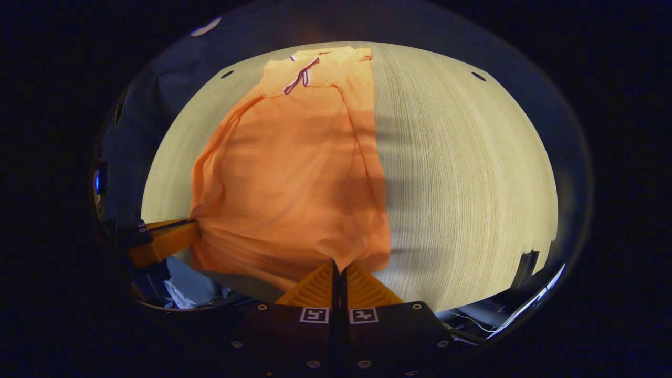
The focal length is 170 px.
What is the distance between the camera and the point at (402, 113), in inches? 8.0in
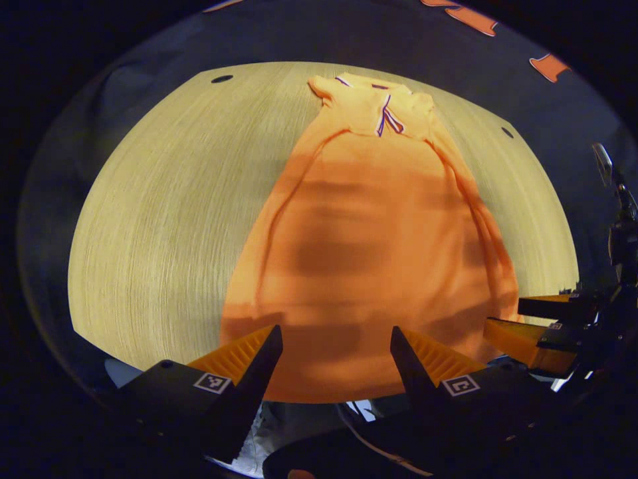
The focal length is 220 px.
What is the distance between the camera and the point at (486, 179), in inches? 11.1in
